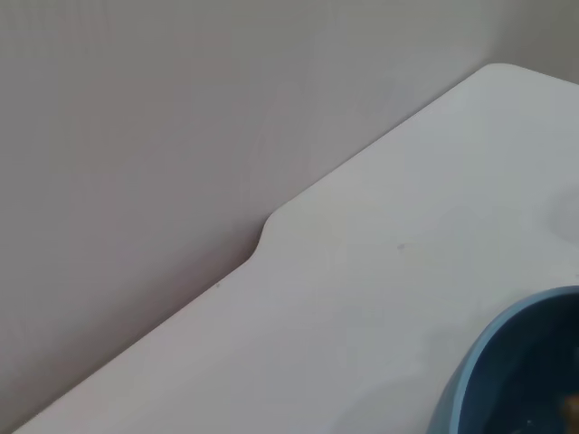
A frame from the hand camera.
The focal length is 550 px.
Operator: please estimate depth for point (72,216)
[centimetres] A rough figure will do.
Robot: 30
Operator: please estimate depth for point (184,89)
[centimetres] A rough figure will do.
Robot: 31
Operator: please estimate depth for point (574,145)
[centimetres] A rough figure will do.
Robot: 50
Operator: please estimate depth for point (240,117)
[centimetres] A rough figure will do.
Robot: 36
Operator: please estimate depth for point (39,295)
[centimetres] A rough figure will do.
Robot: 31
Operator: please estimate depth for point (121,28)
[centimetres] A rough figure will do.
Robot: 26
